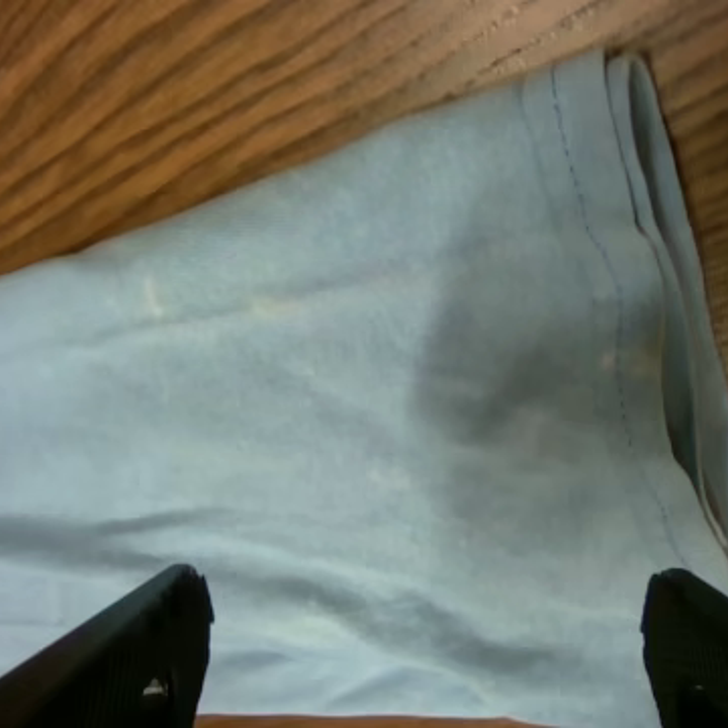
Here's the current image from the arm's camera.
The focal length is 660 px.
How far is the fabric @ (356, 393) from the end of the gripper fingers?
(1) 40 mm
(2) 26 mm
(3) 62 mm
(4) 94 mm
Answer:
(4) 94 mm
